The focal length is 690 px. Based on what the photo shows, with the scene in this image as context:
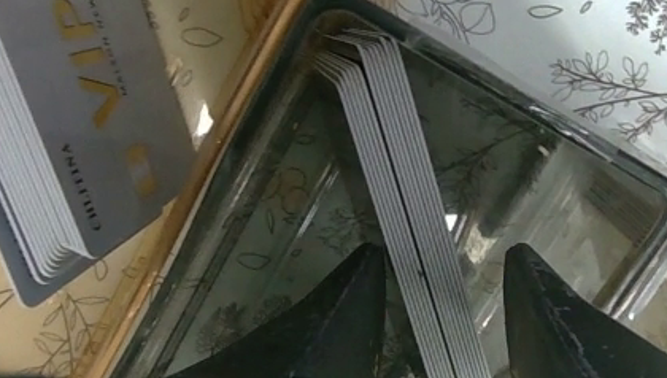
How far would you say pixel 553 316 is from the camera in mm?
95

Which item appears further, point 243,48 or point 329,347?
point 243,48

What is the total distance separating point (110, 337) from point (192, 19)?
92 millimetres

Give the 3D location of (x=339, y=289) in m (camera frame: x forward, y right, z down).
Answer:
(0.114, 0.001, 0.016)

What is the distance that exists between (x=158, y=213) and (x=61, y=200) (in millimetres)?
28

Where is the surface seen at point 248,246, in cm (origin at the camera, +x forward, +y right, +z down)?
(19.9, -2.3, 1.6)

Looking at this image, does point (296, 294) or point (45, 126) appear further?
point (296, 294)

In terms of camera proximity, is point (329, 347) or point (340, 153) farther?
point (340, 153)

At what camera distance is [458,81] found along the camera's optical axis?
7.08 inches

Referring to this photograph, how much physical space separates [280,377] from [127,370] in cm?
14.2

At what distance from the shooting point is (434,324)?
14.5cm

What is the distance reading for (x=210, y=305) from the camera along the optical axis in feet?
0.674

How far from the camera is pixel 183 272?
0.658ft

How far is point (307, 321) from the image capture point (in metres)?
0.100

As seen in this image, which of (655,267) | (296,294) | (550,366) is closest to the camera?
(550,366)

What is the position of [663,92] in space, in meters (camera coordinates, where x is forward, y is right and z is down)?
(0.179, 0.092, -0.027)

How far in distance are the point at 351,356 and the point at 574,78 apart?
0.114 meters

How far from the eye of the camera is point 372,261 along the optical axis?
13.2 centimetres

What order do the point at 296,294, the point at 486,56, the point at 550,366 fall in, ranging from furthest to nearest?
the point at 296,294
the point at 486,56
the point at 550,366

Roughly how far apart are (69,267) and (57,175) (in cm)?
1.9

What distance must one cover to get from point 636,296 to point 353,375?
6.2cm

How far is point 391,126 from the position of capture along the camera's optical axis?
0.440ft

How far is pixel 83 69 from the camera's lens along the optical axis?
14.7 centimetres
